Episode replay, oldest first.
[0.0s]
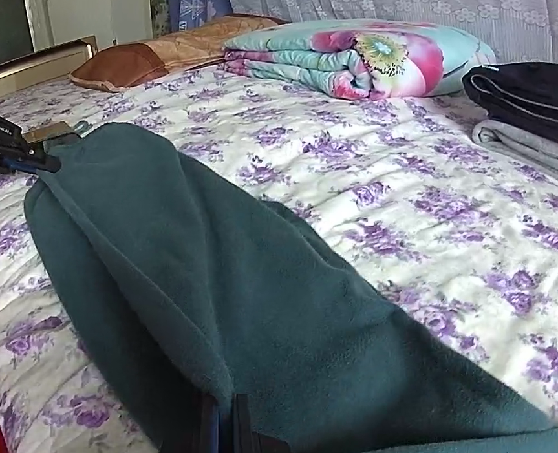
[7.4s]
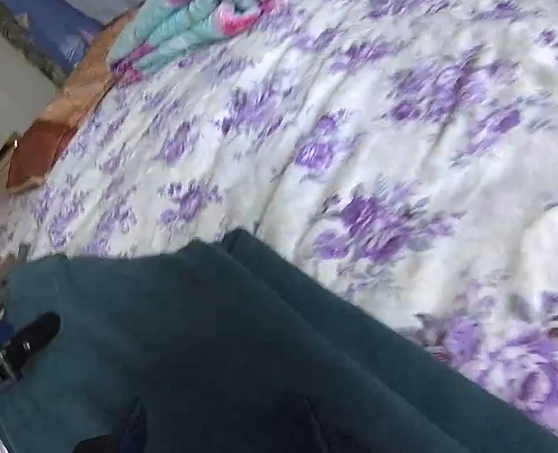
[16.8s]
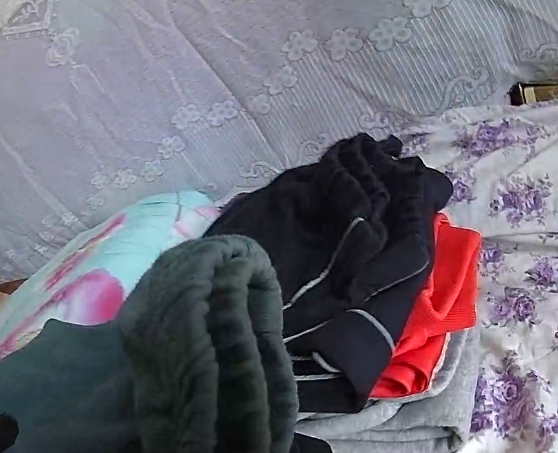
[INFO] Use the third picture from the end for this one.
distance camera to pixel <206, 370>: 134 mm
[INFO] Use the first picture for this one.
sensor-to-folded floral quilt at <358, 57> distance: 570 mm
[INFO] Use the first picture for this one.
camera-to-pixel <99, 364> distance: 173 mm
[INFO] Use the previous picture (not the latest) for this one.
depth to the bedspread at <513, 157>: 139 mm
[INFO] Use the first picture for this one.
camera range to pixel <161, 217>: 277 mm
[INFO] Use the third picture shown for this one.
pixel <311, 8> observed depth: 433 mm
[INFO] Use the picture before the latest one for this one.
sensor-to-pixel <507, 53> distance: 178 mm
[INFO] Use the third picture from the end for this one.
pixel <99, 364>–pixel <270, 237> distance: 130 mm
